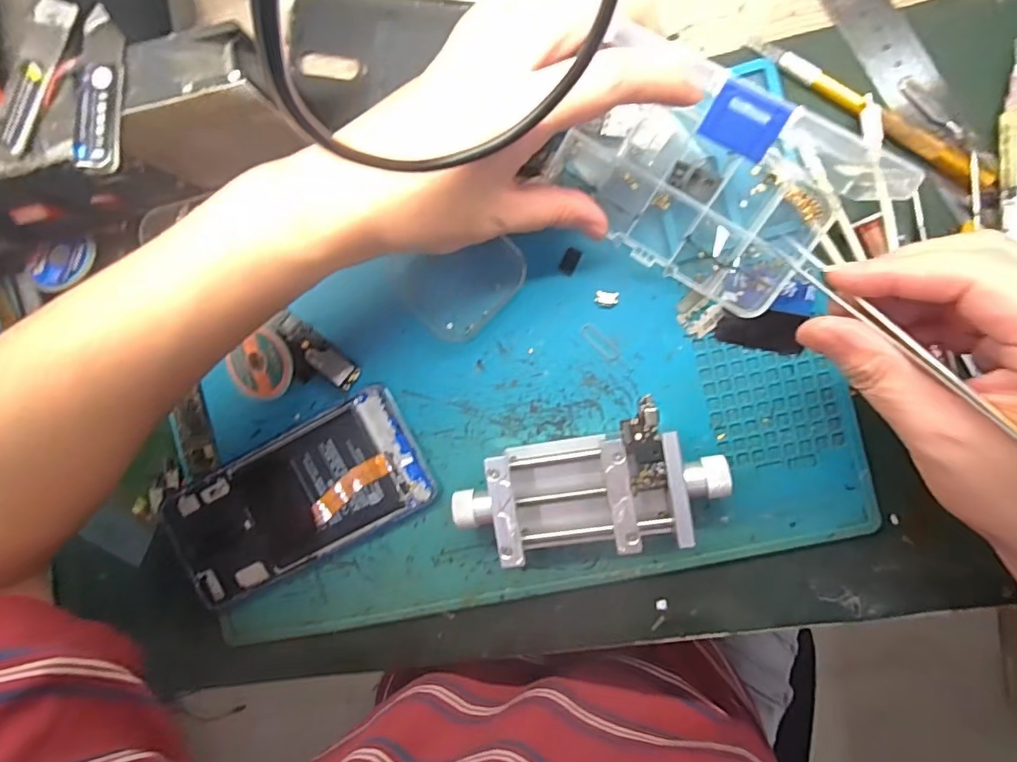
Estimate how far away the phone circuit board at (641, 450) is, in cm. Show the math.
Edge pixels: (644, 396), (656, 489)
True size parallel to the image plane ≈ 4.6 cm
Size in the image = √((656 − 644)² + (489 − 396)²) = 94 px
Focal length ≈ 520 px
Distance = focal length × true size / size in the image = 520 × 4.6 / 94 = 25.4 cm
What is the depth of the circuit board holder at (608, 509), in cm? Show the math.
Edge pixels: (452, 512), (732, 482)
True size parallel to the image plane ≈ 14.7 cm
Size in the image = √((732 − 452)² + (512 − 482)²) = 282 px
Distance = focal length × true size / size in the image = 520 × 14.7 / 282 = 27.1 cm
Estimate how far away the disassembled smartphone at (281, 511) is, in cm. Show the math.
Edge pixels: (179, 556), (413, 438)
True size parallel to the image plane ≈ 15.4 cm
Size in the image = √((413 − 179)² + (556 − 438)²) = 262 px
Distance = focal length × true size / size in the image = 520 × 15.4 / 262 = 30.6 cm
